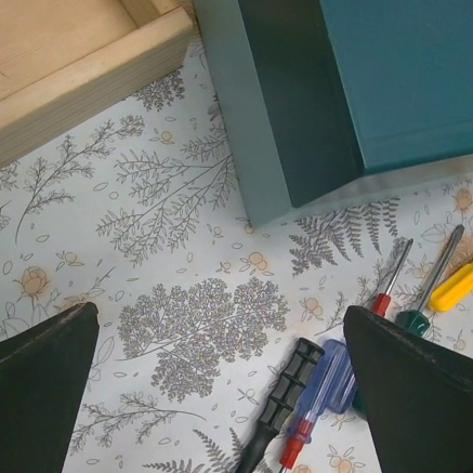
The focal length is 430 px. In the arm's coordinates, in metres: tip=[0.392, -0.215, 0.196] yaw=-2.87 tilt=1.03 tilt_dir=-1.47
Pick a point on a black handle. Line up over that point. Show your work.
Black handle: at (252, 454)
Spot straight below the gripper: (161, 317)
Error right in the picture ≈ 0.068 m
Error up in the picture ≈ -0.099 m
Picture right, in the arm's axes = (cos(yaw), sin(yaw)) = (cos(-2.87), sin(-2.87)) = (-0.963, -0.268)
Picture up, in the arm's axes = (-sin(yaw), cos(yaw)) = (0.268, -0.963)
Move = error right · picture right + error up · picture up = 0.068 · (-0.963, -0.268) + (-0.099) · (0.268, -0.963) = (-0.092, 0.077) m
New position = tip + move = (0.392, -0.215) + (-0.092, 0.077) = (0.300, -0.138) m
Distance to move = √((-0.092)² + 0.077²) = 0.120 m
Already lined up (within 0.02 m)? 0.120 ≥ 0.02, so no
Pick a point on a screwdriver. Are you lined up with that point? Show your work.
Screwdriver: at (467, 278)
Spot straight below the gripper: (161, 317)
Error right in the picture ≈ 0.259 m
Error up in the picture ≈ 0.034 m
Picture right, in the arm's axes = (cos(yaw), sin(yaw)) = (cos(-2.87), sin(-2.87)) = (-0.963, -0.268)
Picture up, in the arm's axes = (-sin(yaw), cos(yaw)) = (0.268, -0.963)
Move = error right · picture right + error up · picture up = 0.259 · (-0.963, -0.268) + 0.034 · (0.268, -0.963) = (-0.240, -0.102) m
New position = tip + move = (0.392, -0.215) + (-0.240, -0.102) = (0.152, -0.317) m
Distance to move = √((-0.240)² + (-0.102)²) = 0.261 m
Lined up (within 0.02 m)? 0.261 ≥ 0.02, so no
